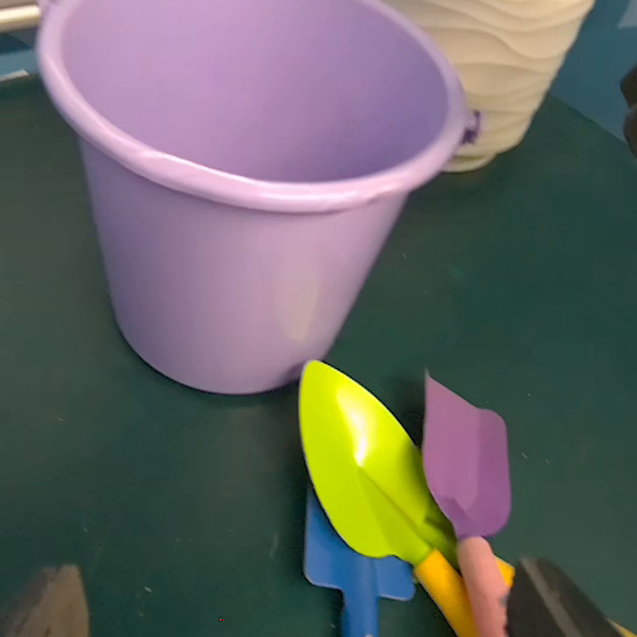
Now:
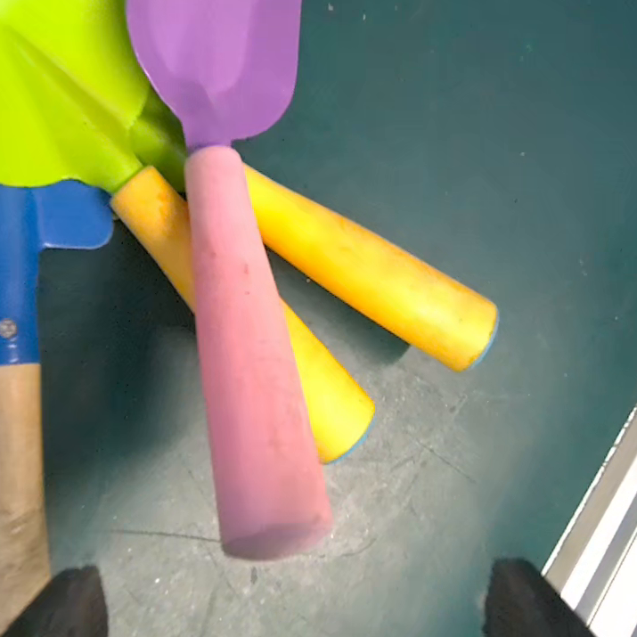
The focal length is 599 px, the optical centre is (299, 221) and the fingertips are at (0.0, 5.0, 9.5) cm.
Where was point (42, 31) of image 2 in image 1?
[376, 473]
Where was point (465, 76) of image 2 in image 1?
[628, 500]
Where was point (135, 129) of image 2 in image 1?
[422, 527]
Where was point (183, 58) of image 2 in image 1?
[447, 487]
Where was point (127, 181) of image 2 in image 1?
[424, 558]
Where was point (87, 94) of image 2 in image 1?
[399, 507]
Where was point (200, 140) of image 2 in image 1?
[464, 533]
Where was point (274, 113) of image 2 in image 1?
[501, 520]
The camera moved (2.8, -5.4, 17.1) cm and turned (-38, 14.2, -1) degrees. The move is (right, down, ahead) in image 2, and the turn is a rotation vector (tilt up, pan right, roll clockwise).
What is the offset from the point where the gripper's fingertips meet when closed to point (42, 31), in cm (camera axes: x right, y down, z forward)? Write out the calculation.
In image 1: (376, 473)
Lens distortion: small
Corrected for the turn = (376, 473) rotated by (38, -14.2, 1) degrees = (220, 56)
Shift in x = 220 - 42 = 178 px
Pixels from centre = 220 - 299 = -79 px
Depth = (focal length * move right - pixels from centre * move ahead) / shift = (599 * 2.8 - (-79) * 17.1) / 178 = (1677.2 - (-1350.9)) / 178 = 3028.1 / 178 = 17.0 cm
Right of the camera ~ -7.3 cm
Down from the camera ~ -5.1 cm
Offset = (right, down, depth) - fingertips = (-7.3, -5.1, 17.0) - (0.0, 5.0, 9.5) = (-7.3, -10.1, 7.5) cm
Would the fingertips close on that exact spot? no
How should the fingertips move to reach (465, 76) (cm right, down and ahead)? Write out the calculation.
In image 1: (628, 500)
Lens distortion: small, but non-square pixels can throw off triangulation
Depth ~ 24.7 cm
Right of the camera ~ 6.9 cm
Down from the camera ~ -5.6 cm
Offset = (right, down, depth) - fingertips = (6.9, -5.6, 24.7) - (0.0, 5.0, 9.5) = (6.9, -10.6, 15.2) cm
Would the fingertips close on that exact spot? no
